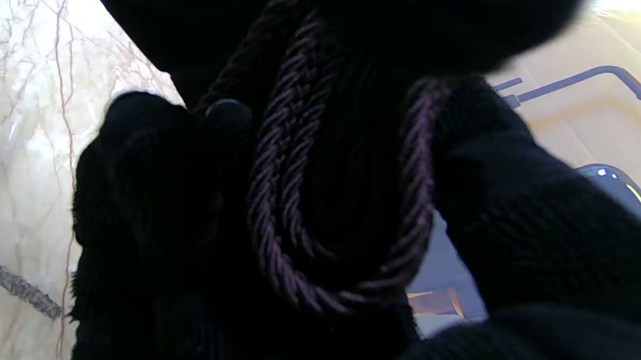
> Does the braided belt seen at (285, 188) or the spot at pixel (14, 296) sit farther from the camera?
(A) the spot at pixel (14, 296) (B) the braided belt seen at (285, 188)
A
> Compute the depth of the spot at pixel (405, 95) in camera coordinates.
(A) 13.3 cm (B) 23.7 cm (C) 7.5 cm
C
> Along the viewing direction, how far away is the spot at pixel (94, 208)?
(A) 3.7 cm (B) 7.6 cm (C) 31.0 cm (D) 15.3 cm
B
